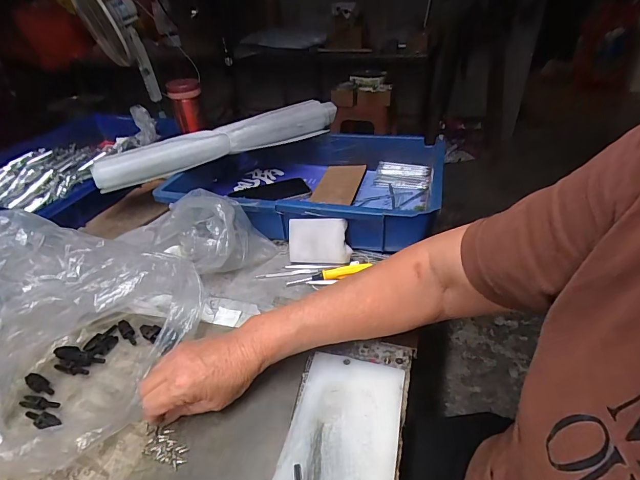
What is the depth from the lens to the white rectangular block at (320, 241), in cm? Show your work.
Edges: (288, 250), (352, 250)
True size across the view: about 8.7 cm
Size in the image = 352 - 288 = 64 px
Focal length: about 370 px
Depth = focal length * true size / size in the image = 370 * 8.7 / 64 = 50.3 cm
